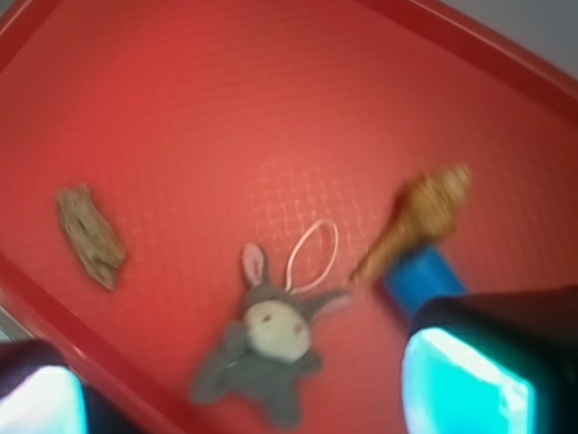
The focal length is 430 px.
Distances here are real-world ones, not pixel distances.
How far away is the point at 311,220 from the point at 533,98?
6.68 inches

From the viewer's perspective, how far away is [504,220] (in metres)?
0.272

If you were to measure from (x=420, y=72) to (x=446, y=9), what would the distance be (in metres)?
0.044

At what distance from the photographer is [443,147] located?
0.908 ft

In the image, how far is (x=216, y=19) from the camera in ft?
0.920

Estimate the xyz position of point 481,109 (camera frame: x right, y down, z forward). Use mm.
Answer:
(126, -70, 283)

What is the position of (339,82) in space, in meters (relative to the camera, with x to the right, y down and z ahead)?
(0.034, -0.088, 0.279)

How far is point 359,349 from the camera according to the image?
9.71 inches

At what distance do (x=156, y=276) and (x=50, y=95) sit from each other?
0.466ft

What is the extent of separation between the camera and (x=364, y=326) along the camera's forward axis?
0.249m

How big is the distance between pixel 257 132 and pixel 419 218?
11.0 cm

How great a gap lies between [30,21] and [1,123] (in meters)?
0.077

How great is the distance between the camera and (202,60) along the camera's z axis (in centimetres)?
27.4

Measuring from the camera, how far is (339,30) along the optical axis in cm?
28.6

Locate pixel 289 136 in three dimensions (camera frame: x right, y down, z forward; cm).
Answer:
(0.1, -5.1, 27.0)

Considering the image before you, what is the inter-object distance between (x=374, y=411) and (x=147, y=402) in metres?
0.125

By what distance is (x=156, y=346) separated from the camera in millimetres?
240

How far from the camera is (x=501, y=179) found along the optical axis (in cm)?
27.7
